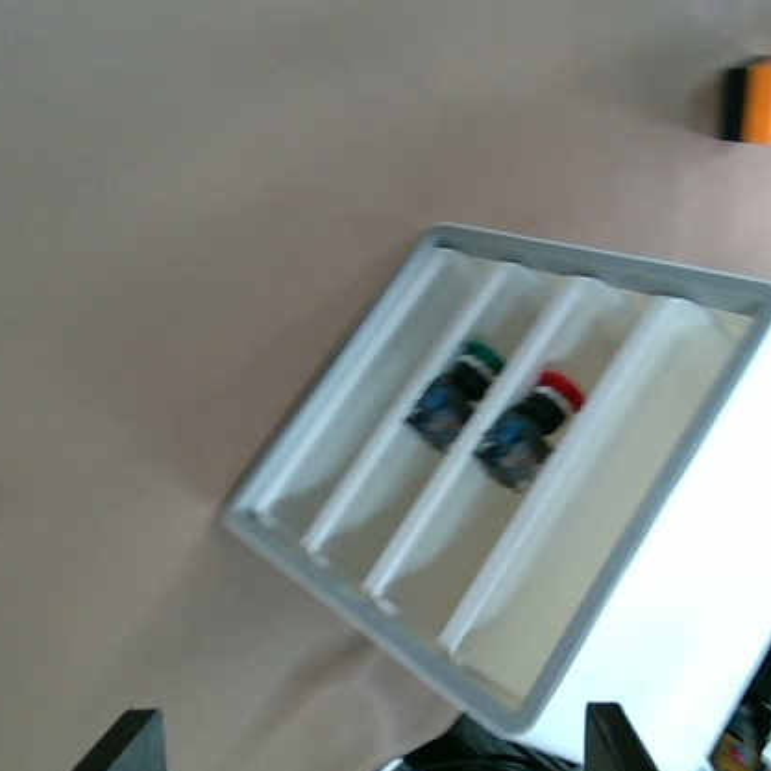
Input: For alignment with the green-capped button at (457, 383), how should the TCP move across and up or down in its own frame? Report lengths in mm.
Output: right: 33 mm and up: 80 mm
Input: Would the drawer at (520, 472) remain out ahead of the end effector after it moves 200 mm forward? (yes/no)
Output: yes
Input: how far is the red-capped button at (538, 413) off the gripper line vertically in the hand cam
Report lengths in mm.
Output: up: 61 mm
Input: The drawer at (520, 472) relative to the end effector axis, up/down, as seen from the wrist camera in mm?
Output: up: 23 mm
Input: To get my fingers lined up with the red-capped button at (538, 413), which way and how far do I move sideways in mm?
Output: right: 84 mm
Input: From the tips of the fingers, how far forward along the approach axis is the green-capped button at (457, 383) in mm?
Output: 341 mm
